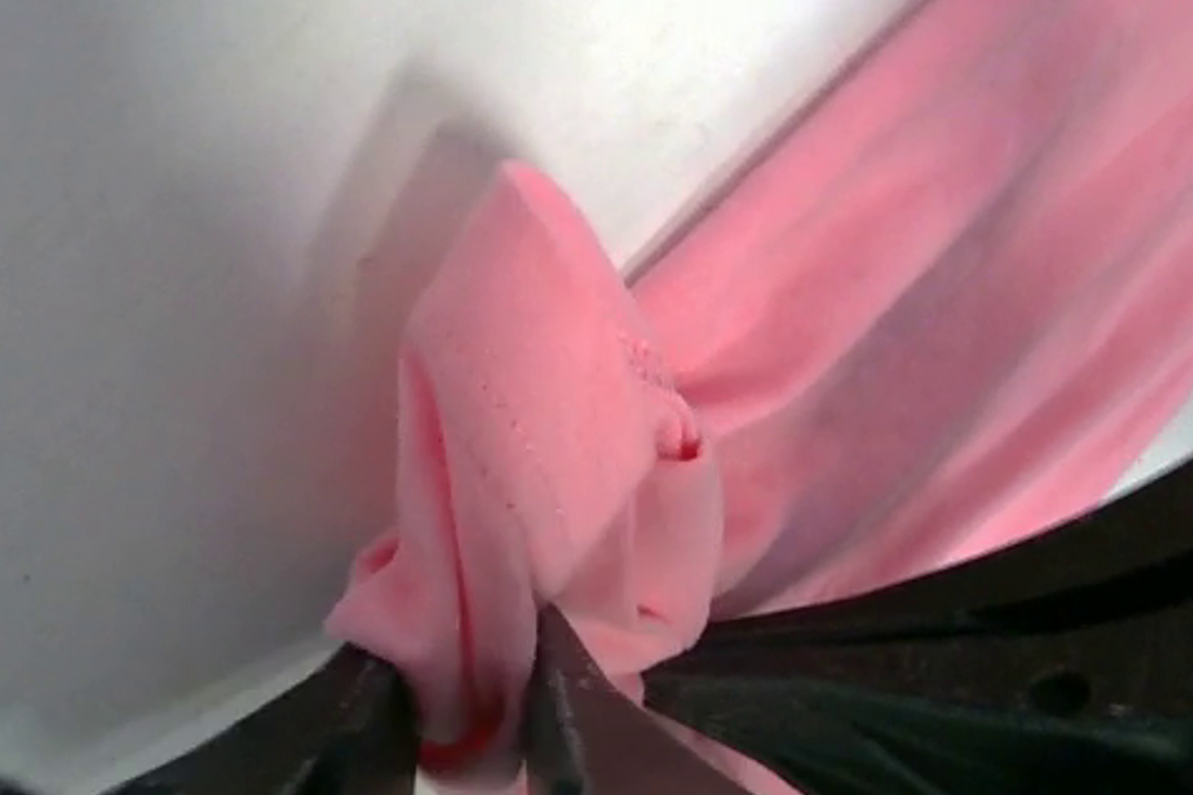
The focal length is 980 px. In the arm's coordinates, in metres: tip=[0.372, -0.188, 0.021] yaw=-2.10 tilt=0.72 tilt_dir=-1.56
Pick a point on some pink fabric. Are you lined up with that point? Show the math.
Pink fabric: at (948, 309)
Going straight down, the gripper lands at: (433, 586)
Gap right in the picture ≈ 0.132 m
Gap up in the picture ≈ 0.020 m
Picture right, in the arm's axes = (cos(yaw), sin(yaw)) = (cos(-2.10), sin(-2.10)) = (-0.505, -0.863)
Picture up, in the arm's axes = (-sin(yaw), cos(yaw)) = (0.863, -0.505)
Move = gap right * picture right + gap up * picture up = 0.132 * (-0.505, -0.863) + 0.020 * (0.863, -0.505) = (-0.049, -0.124) m
Target = tip + move = (0.372, -0.188) + (-0.049, -0.124) = (0.323, -0.312) m
Length of the move = sqrt((-0.049)^2 + (-0.124)^2) = 0.133 m
Lined up (within 0.02 m)? 0.133 >= 0.02, so no
